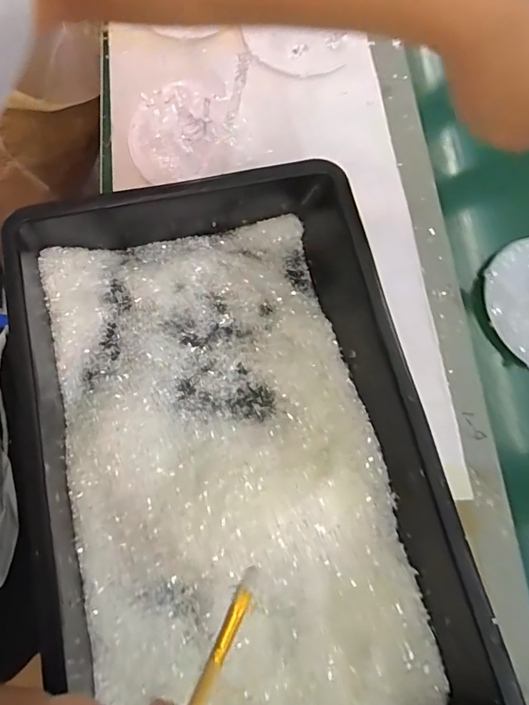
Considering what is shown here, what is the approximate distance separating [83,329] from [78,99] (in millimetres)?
379

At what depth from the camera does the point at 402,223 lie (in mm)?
474

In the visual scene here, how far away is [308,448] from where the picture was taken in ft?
1.289

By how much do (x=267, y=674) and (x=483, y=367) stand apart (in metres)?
1.164

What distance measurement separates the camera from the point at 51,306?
356 mm

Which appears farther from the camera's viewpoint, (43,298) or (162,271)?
(162,271)

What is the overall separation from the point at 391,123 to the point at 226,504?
413 mm

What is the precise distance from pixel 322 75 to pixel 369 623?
0.496 m

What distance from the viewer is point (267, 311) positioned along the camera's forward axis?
423mm

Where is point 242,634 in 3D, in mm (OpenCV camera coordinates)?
(-25, 200, 380)

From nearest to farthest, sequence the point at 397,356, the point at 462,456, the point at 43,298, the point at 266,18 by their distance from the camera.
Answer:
1. the point at 266,18
2. the point at 43,298
3. the point at 397,356
4. the point at 462,456

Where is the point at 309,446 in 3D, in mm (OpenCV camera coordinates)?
(28, 67, 394)

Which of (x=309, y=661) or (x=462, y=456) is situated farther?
(x=462, y=456)

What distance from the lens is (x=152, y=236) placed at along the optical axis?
39.9cm

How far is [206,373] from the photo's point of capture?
40.5cm

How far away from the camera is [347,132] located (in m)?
0.471

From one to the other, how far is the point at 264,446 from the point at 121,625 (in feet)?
0.549

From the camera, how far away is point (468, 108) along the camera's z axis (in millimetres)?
270

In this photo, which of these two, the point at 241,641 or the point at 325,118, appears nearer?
the point at 241,641

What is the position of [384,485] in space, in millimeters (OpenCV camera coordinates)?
(79, 90, 388)

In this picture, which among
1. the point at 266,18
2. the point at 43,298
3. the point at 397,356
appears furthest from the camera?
the point at 397,356

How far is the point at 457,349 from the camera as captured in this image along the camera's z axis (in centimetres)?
47.2

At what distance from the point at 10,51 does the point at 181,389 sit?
28.4 centimetres
